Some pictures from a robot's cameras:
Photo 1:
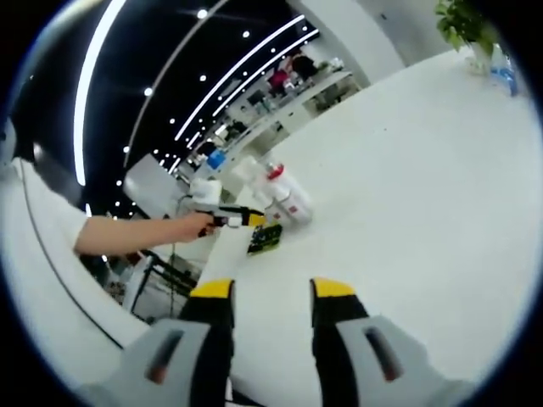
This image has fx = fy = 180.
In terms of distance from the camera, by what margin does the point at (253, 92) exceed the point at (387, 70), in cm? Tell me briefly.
About 340.8 cm further away.
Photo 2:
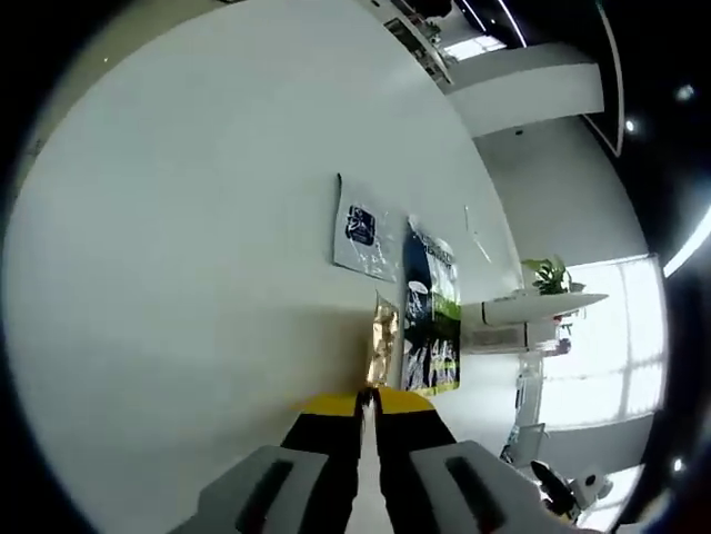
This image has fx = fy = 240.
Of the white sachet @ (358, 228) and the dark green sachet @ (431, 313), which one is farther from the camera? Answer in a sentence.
That would be the dark green sachet.
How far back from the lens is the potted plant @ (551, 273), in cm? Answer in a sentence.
It's 87.1 cm away.
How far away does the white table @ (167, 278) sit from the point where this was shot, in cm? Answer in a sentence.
The depth is 6.6 cm.
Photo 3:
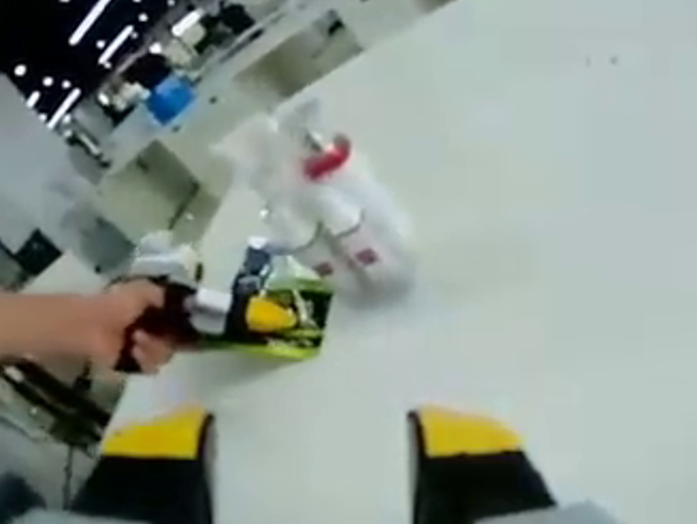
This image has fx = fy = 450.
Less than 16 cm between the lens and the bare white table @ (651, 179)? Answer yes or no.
No.
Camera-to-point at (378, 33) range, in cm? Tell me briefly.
209.6 cm or so.
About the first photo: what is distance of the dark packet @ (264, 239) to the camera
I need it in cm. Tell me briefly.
Roughly 44.9 cm from the viewpoint.
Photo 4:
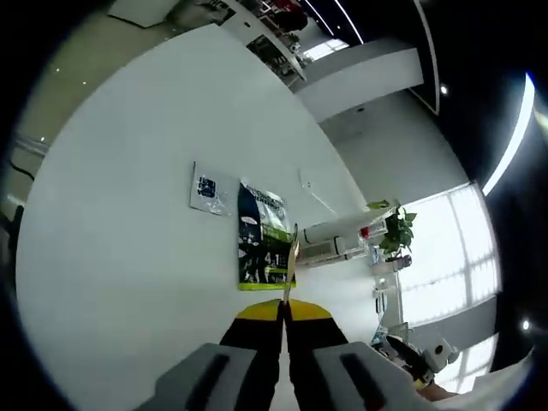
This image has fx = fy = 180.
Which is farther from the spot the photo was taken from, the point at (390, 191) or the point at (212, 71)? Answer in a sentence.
The point at (390, 191) is farther.
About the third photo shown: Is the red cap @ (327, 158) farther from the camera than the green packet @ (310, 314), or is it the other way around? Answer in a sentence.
I'd go with the green packet.
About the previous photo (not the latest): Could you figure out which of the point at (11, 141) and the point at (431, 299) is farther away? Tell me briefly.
The point at (11, 141).
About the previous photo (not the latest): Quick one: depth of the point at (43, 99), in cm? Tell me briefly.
Depth: 401.0 cm.
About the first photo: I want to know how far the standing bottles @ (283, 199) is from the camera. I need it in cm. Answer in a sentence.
I'd say 35.2 cm.
